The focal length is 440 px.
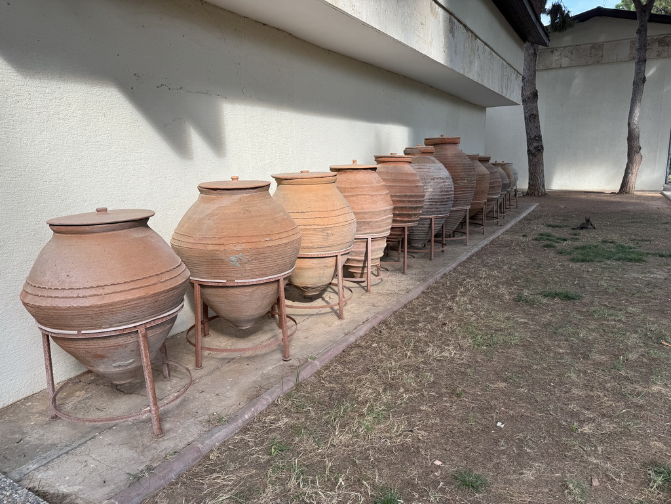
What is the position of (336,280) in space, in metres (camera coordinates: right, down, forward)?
(0.01, 0.33, 5.06)

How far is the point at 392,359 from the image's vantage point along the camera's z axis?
10.4 feet

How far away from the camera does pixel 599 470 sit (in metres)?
2.05

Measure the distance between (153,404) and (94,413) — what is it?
0.49 m

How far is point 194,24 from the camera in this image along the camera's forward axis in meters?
3.57

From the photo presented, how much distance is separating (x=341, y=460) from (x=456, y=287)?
310 centimetres

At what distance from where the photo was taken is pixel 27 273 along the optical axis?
2678 mm

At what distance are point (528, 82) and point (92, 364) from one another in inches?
562

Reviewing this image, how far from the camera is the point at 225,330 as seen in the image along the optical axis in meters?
3.65

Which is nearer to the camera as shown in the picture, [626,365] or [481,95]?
[626,365]

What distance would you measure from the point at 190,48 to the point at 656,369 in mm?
4182

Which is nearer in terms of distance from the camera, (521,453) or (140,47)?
(521,453)

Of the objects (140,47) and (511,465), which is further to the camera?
(140,47)

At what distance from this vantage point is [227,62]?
12.8 feet

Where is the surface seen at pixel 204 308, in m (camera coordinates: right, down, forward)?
(-1.08, 0.47, 3.61)

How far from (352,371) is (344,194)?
1.98 m

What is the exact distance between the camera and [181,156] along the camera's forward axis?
11.7 ft

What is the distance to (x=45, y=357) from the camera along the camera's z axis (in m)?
2.33

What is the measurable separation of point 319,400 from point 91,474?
1.20 metres

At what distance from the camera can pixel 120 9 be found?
304 centimetres

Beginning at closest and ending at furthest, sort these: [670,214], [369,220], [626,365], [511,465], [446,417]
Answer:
[511,465] < [446,417] < [626,365] < [369,220] < [670,214]

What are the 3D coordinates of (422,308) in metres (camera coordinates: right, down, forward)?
(0.85, 0.54, 4.27)

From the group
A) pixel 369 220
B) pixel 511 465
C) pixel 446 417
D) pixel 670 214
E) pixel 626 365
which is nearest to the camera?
pixel 511 465
